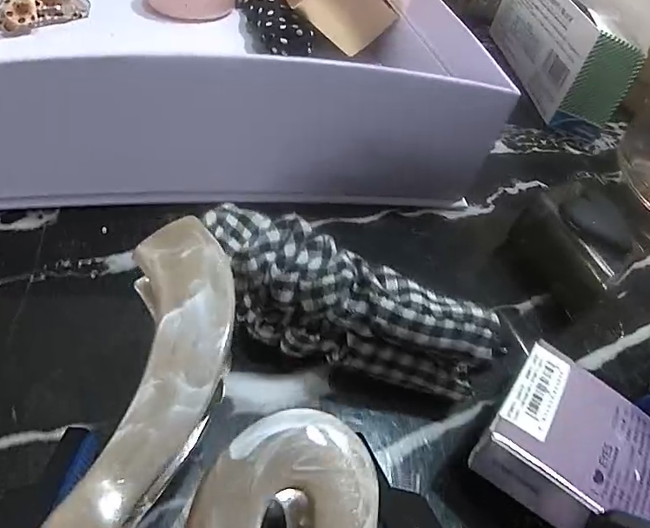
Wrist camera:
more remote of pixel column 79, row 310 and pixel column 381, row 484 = pixel column 79, row 310
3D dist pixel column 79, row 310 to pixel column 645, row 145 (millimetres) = 305
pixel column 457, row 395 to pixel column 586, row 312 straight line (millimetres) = 87
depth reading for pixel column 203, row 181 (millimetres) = 177
